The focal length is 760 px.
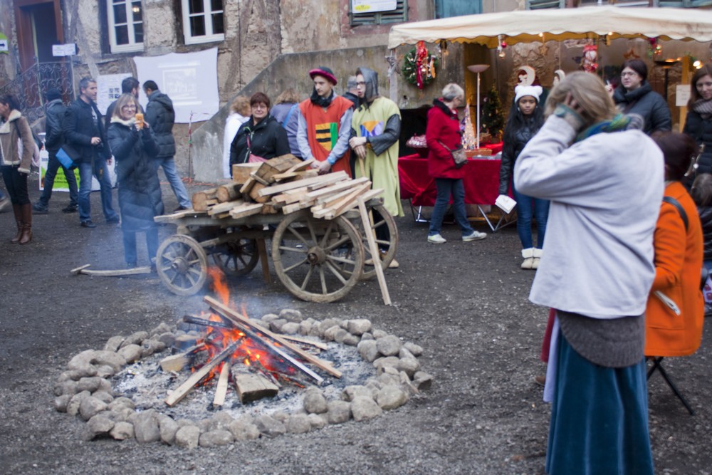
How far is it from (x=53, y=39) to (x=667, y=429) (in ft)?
67.3

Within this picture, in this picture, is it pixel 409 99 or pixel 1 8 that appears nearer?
pixel 409 99

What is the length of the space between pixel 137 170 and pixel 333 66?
269 inches

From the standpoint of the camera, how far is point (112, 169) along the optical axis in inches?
526

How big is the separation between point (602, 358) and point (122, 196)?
5707mm

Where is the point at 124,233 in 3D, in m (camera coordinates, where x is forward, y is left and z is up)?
(7.80, 2.38, 0.04)

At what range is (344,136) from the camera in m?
7.63

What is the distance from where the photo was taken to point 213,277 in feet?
22.5

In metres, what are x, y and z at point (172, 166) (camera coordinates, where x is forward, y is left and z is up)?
(11.04, 2.68, 1.03)

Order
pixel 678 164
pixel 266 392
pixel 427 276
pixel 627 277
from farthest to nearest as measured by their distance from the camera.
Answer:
pixel 427 276 → pixel 266 392 → pixel 678 164 → pixel 627 277

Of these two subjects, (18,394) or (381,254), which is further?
(381,254)

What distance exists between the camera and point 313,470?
363 centimetres

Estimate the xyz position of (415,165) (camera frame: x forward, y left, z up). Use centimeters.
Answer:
(988, -78, 94)

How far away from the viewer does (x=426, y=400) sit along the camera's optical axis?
4.41 metres

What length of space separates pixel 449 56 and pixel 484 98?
96cm

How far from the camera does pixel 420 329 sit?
5723 mm

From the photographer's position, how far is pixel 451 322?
5898mm

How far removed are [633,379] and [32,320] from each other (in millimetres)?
5156

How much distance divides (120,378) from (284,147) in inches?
126

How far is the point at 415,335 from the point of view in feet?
18.3

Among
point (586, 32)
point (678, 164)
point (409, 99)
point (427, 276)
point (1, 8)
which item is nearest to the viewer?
point (678, 164)

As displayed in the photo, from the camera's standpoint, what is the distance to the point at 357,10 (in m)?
14.6

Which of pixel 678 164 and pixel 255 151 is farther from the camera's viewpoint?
pixel 255 151
